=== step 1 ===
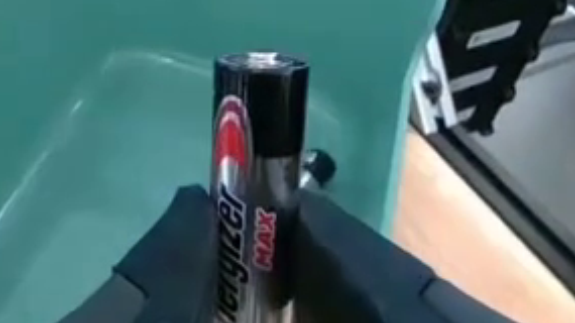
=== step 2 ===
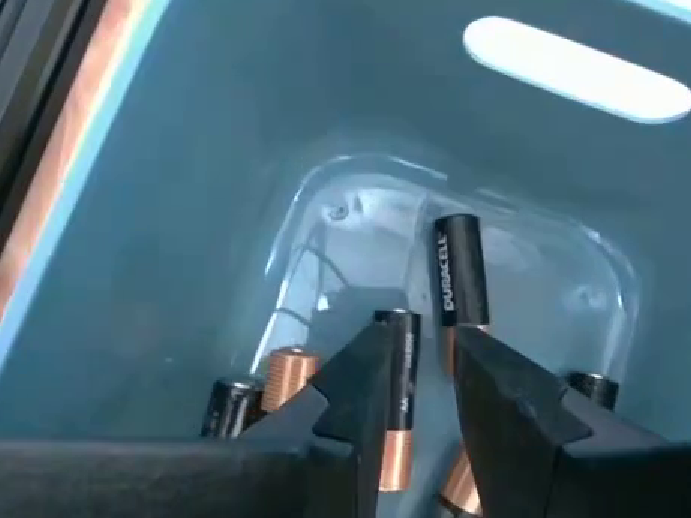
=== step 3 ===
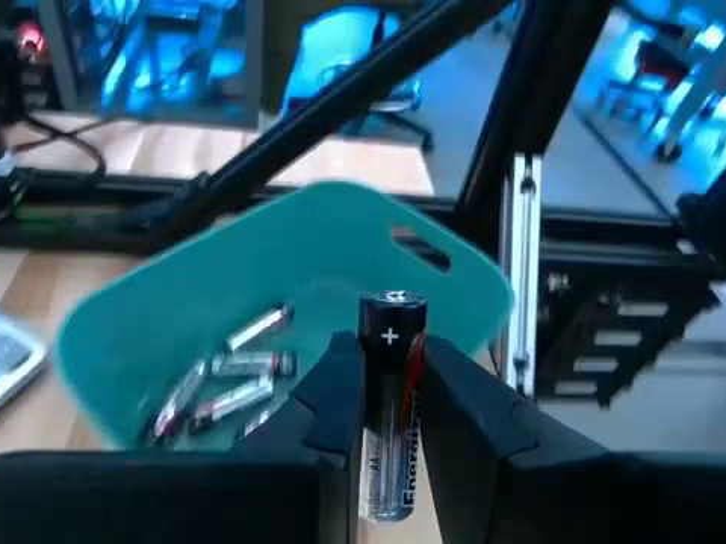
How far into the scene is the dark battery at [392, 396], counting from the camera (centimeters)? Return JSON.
{"value_cm": 9.8}

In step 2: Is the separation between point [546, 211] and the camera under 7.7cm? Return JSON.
{"value": false}

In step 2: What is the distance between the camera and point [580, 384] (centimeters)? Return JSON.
{"value_cm": 13.0}

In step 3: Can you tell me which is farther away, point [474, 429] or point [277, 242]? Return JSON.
{"value": "point [277, 242]"}

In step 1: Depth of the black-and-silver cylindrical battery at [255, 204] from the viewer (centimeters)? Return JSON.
{"value_cm": 9.1}

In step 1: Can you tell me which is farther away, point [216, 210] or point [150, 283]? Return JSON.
{"value": "point [216, 210]"}

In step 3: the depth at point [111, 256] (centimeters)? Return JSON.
{"value_cm": 32.1}

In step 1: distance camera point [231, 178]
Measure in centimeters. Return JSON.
{"value_cm": 9.1}

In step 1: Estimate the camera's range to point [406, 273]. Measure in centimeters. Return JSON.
{"value_cm": 7.5}

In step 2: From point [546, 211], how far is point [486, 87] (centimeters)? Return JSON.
{"value_cm": 5.2}

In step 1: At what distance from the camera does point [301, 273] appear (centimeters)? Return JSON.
{"value_cm": 8.7}

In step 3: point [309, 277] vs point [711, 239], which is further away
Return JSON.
{"value": "point [711, 239]"}

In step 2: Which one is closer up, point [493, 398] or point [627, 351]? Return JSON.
{"value": "point [493, 398]"}

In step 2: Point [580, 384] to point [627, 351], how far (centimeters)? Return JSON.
{"value_cm": 1.9}

